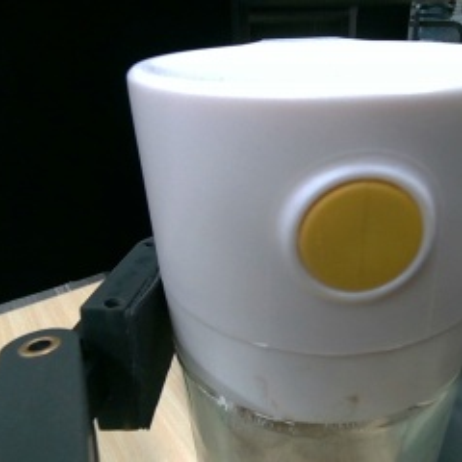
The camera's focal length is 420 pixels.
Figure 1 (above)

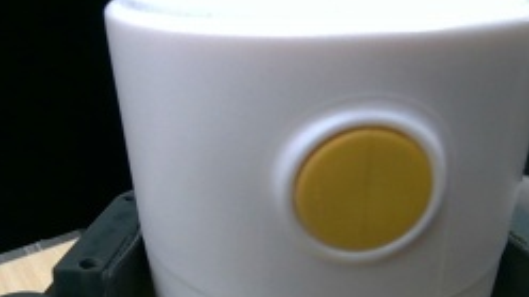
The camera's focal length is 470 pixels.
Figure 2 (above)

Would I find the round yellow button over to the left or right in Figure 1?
right
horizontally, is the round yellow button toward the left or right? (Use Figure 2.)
right
